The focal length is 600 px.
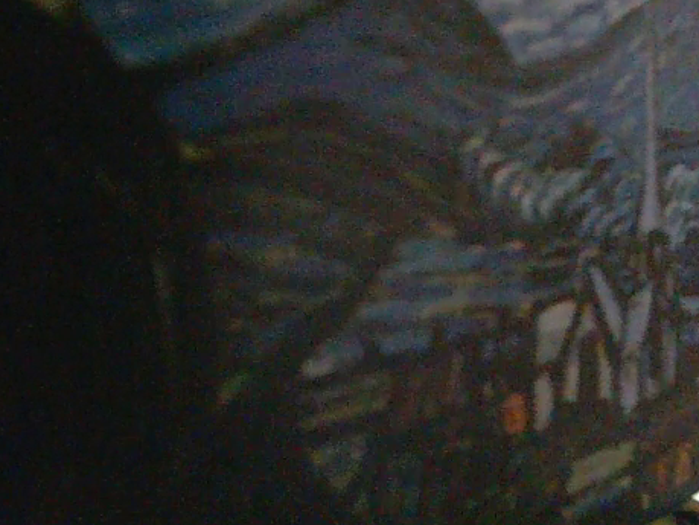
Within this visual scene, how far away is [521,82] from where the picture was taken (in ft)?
0.180

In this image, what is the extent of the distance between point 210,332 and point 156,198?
0.011 m

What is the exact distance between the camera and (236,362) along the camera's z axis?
48mm

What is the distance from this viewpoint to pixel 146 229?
4.3 cm

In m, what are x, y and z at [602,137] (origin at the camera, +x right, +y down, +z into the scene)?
(0.026, -0.013, 0.060)

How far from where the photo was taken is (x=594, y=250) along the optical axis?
0.061 meters

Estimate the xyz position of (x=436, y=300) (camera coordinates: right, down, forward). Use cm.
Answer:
(0.8, 0.3, 5.4)

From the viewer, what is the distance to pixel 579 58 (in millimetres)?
57

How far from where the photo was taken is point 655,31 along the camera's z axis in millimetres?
60

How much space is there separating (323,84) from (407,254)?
0.016 meters

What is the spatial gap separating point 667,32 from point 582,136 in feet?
0.050

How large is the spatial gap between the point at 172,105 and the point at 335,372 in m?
0.025

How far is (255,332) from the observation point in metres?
0.048

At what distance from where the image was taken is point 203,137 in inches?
1.72

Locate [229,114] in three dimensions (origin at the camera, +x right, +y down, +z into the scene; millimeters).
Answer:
(-9, -11, 44)

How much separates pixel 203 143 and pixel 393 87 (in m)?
0.017

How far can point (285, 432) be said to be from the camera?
0.050 metres
